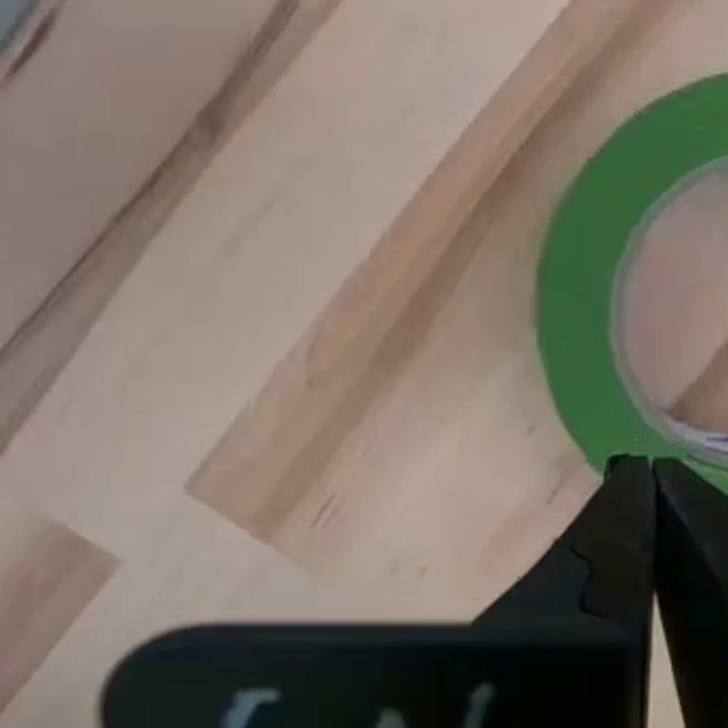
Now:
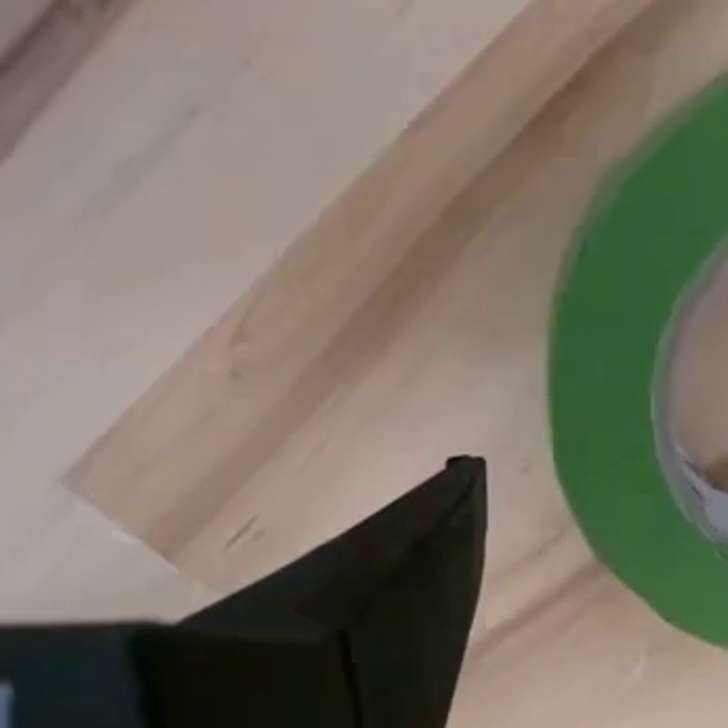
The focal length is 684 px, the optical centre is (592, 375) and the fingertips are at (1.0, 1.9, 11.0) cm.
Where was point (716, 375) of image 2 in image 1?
[661, 334]
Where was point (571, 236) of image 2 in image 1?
[539, 249]
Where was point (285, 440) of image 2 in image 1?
[349, 431]
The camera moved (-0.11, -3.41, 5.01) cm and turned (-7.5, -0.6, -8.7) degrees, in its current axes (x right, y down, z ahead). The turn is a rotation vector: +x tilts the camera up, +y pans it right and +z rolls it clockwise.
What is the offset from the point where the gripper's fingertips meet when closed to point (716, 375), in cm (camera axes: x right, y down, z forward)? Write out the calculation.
Same point in image 1: (661, 334)
Lens distortion: small
Without the rotation = (661, 334) rotated by (7.5, 0.6, 8.7) degrees = (682, 255)
Parallax in y = 255 − 375 = -120 px
Pixels from centre = 255 − 375 = -120 px
Depth = (focal length × move down − pixels from centre × move ahead) ÷ parallax = (684 × (-3.41) − (-120) × 5.01) ÷ (-120) = (-2332.44 − (-601.2)) ÷ (-120) = -1731.24 ÷ (-120) = 14.4 cm
Right of the camera = (x − centre x) × depth ÷ focal length = (716 − 592) × 14.4 ÷ 684 = 2.6 cm
Down from the camera = (y − centre y) × depth ÷ focal length = (375 − 375) × 14.4 ÷ 684 = 0.0 cm
Offset = (right, down, depth) − fingertips = (2.6, 0.0, 14.4) − (1.0, 1.9, 11.0) = (1.6, -1.9, 3.4) cm
If I closed now, would that point be between the fingertips? no
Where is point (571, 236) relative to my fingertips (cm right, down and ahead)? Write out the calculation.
Same point in image 1: (539, 249)
Lens distortion: small
Without the rotation = (539, 249) rotated by (7.5, 0.6, 8.7) degrees = (572, 148)
Parallax in y = 148 − 236 = -88 px
Pixels from centre = 148 − 375 = -227 px
Depth = (focal length × move down − pixels from centre × move ahead) ÷ parallax = (684 × (-3.41) − (-227) × 5.01) ÷ (-88) = (-2332.44 − (-1137.27)) ÷ (-88) = -1195.17 ÷ (-88) = 13.6 cm
Right of the camera = (x − centre x) × depth ÷ focal length = (571 − 592) × 13.6 ÷ 684 = -0.4 cm
Down from the camera = (y − centre y) × depth ÷ focal length = (236 − 375) × 13.6 ÷ 684 = -2.8 cm
Offset = (right, down, depth) − fingertips = (-0.4, -2.8, 13.6) − (1.0, 1.9, 11.0) = (-1.4, -4.7, 2.6) cm
If I closed now, would that point be between the fingertips? no
